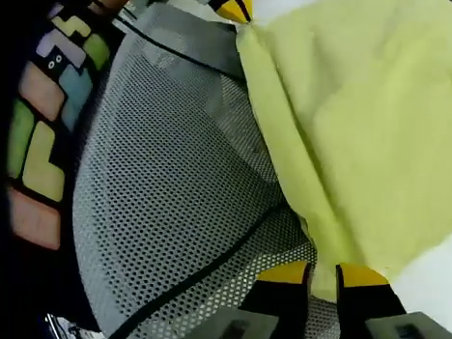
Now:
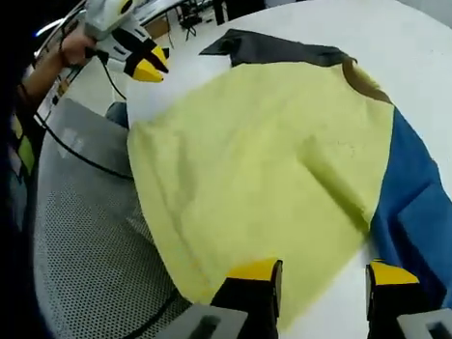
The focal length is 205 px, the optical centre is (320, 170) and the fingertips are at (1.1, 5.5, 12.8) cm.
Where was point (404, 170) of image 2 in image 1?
out of view
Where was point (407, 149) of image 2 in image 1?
out of view
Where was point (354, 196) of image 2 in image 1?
out of view
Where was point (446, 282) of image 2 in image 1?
out of view
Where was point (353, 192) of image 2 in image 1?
out of view
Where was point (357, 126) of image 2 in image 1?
out of view
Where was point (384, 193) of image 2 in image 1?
out of view
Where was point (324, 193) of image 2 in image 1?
out of view
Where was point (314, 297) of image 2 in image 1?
[445, 236]
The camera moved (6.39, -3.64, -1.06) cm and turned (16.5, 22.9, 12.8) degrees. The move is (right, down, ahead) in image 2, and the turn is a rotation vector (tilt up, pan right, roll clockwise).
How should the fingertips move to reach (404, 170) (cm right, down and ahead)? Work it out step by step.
Match in image 1: out of view, so can't triangulate
Depth by eye: about 22.7 cm
Right of the camera: about 9.9 cm
Down from the camera: about 0.0 cm
From the fingertips = (right, down, depth) - fingertips = (9.9, 0.0, 22.7) - (1.1, 5.5, 12.8) = (8.8, -5.5, 9.9) cm
Between the fingers? no
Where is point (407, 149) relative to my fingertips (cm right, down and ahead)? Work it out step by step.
Match in image 1: out of view, so can't triangulate
Depth by eye: about 23.8 cm
Right of the camera: about 10.8 cm
Down from the camera: about -2.7 cm
From the fingertips = (right, down, depth) - fingertips = (10.8, -2.7, 23.8) - (1.1, 5.5, 12.8) = (9.7, -8.2, 11.0) cm
Between the fingers? no
